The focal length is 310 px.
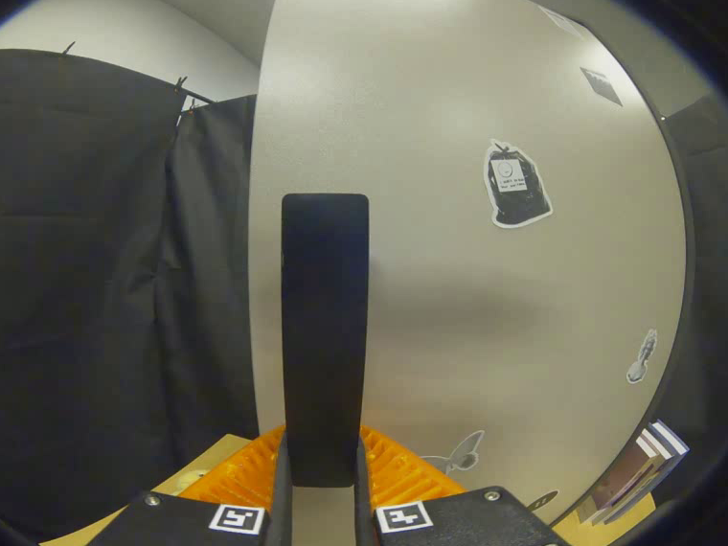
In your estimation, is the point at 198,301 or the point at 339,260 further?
the point at 198,301

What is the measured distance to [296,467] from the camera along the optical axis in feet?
0.364

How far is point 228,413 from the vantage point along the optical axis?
33.66 inches

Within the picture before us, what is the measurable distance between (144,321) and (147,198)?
0.460m

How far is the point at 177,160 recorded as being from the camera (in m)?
0.897

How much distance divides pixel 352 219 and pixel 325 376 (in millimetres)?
67

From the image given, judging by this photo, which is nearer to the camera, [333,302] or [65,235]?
[333,302]

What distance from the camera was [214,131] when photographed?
980 millimetres

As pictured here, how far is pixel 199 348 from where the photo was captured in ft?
2.802

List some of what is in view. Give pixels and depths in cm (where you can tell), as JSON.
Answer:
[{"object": "small square black-and-white marker tag", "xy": [238, 518]}, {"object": "dark bag-shaped sticker", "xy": [516, 186], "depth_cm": 16.3}, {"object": "black cloth wall", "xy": [32, 280]}]

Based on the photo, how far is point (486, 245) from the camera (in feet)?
0.527

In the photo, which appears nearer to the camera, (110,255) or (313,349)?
(313,349)

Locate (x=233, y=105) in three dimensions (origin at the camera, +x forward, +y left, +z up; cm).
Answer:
(105.7, 51.6, 81.8)

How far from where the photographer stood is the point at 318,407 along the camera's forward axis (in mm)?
113

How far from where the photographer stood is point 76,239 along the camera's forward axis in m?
0.574

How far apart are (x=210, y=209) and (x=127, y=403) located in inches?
30.00

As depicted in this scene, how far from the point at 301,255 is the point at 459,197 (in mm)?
100

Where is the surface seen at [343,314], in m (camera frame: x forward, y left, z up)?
(0.110, 0.007, -0.017)
